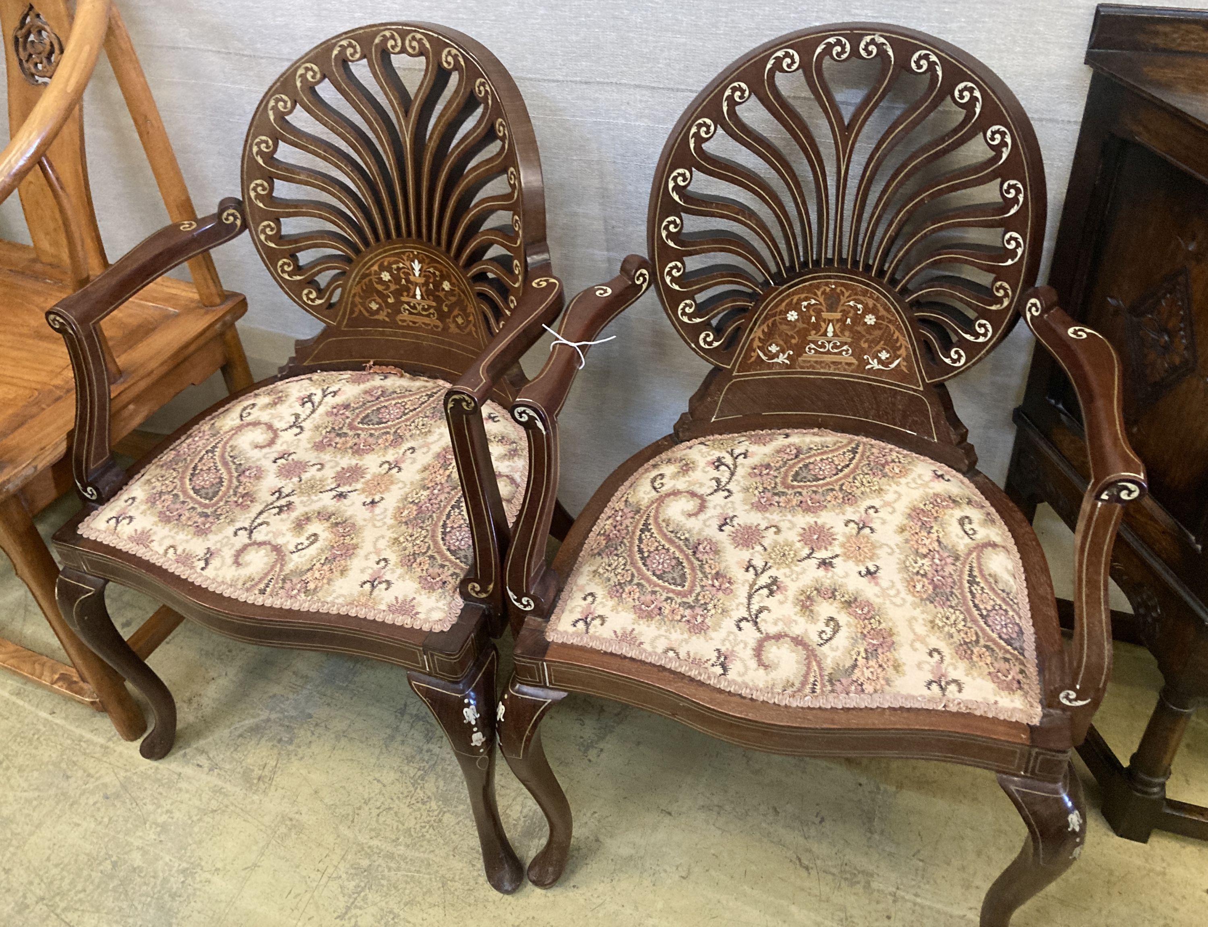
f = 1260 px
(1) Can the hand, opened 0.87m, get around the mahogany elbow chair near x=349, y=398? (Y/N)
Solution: Y
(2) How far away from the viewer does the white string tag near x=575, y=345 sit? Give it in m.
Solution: 1.16m
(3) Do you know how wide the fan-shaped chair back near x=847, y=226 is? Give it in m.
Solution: 0.44m
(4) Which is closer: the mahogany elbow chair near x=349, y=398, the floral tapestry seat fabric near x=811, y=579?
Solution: the floral tapestry seat fabric
